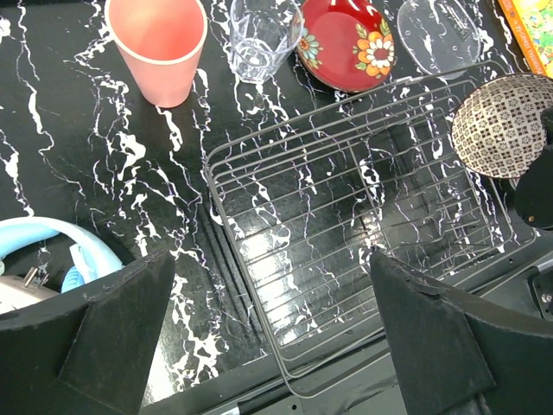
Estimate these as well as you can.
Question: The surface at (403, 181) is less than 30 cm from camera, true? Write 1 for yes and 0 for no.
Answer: 0

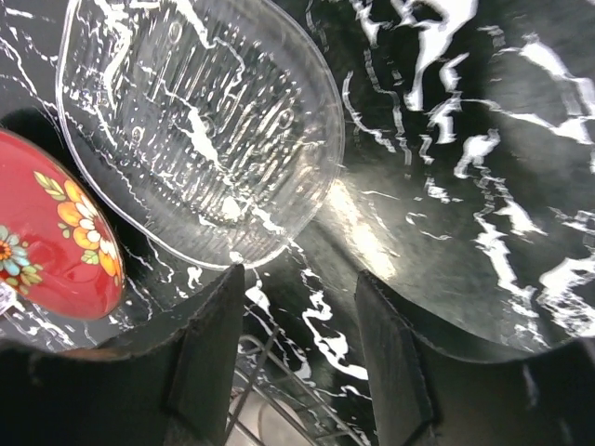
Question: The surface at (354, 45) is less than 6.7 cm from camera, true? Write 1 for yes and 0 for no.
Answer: 0

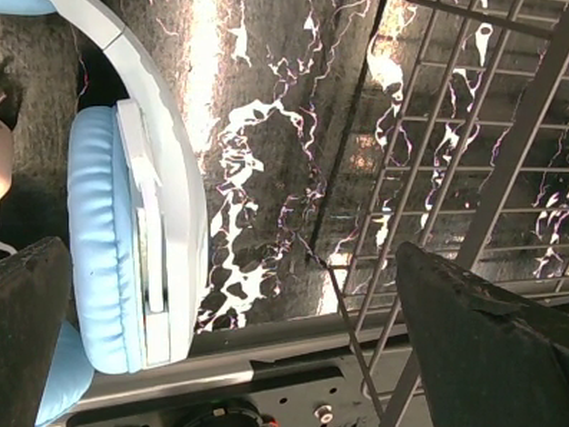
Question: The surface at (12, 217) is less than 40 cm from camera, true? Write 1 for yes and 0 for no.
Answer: 1

